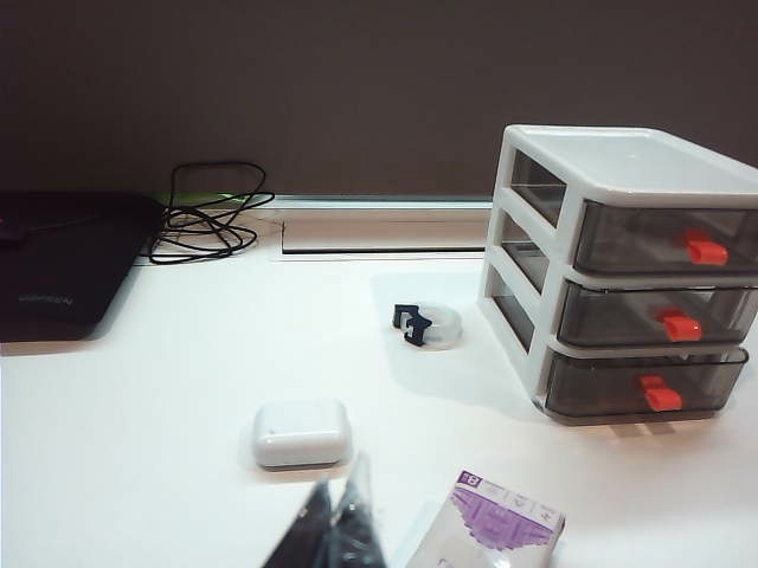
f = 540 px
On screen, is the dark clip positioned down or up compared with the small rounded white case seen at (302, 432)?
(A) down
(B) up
(B)

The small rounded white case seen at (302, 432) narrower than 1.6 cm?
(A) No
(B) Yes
(A)

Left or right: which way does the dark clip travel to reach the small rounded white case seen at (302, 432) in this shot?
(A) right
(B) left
(B)

